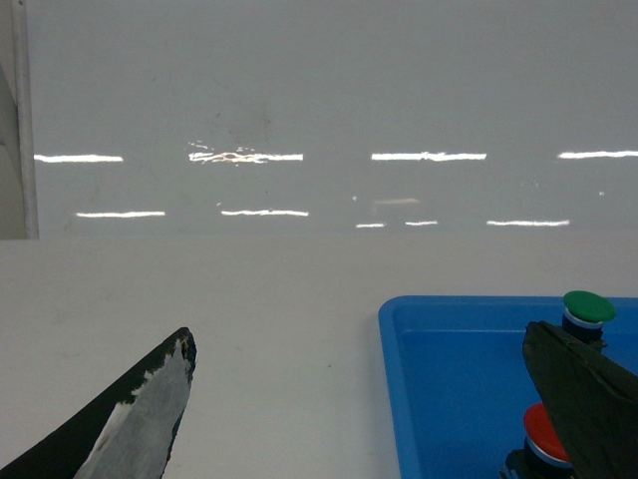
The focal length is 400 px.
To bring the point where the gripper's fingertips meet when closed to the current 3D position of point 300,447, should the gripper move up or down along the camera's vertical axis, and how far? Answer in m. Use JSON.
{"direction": "down", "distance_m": 0.129}

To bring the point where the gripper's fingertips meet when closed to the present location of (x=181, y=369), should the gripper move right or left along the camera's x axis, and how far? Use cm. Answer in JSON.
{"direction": "left", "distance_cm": 4.2}

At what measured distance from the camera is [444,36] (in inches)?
23.46

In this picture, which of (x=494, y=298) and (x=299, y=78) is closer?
(x=494, y=298)

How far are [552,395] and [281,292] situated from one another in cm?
41.2

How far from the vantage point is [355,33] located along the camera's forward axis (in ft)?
1.943

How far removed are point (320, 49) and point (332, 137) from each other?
128 millimetres

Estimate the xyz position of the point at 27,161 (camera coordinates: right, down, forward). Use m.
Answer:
(-0.455, -0.137, 0.611)

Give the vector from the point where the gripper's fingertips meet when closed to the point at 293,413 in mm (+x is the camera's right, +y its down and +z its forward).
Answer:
(-36, 114, 237)

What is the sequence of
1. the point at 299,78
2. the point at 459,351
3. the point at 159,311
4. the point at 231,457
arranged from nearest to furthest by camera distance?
the point at 231,457 < the point at 459,351 < the point at 159,311 < the point at 299,78

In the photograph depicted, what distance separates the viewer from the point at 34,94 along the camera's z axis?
0.602 m

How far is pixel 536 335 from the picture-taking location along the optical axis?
10.0 cm

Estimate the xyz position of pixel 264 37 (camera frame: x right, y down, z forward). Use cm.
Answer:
(-9.1, -31.5, 59.1)

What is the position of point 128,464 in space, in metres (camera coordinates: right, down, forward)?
(-0.036, 0.038, 0.072)

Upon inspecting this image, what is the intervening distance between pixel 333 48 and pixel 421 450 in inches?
21.32

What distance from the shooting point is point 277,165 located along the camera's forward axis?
0.624 meters

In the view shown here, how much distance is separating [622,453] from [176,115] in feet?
2.136

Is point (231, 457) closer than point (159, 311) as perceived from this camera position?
Yes

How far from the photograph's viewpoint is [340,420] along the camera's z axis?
1.082 ft

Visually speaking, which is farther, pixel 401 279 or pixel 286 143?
pixel 286 143

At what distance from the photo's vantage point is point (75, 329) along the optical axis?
434mm

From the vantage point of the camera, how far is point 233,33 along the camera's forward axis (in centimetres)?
58.9

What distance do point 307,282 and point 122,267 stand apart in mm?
256

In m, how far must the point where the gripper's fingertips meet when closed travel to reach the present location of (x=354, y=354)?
0.306

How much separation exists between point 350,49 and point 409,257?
32.2 centimetres

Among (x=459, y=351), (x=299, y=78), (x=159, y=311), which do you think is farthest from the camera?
(x=299, y=78)

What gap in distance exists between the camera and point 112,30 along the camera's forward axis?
59.0cm
